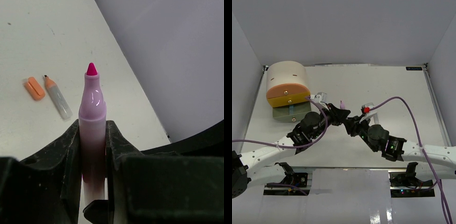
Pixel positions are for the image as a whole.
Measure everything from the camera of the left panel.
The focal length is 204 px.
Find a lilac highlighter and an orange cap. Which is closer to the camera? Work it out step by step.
Lilac highlighter: at (92, 107), depth ≈ 10.1 cm
Orange cap: at (34, 87), depth ≈ 38.9 cm
Depths: 10.1 < 38.9
Closer: lilac highlighter
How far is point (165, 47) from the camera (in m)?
0.69
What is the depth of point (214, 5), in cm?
58.2
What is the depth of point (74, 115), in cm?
45.0
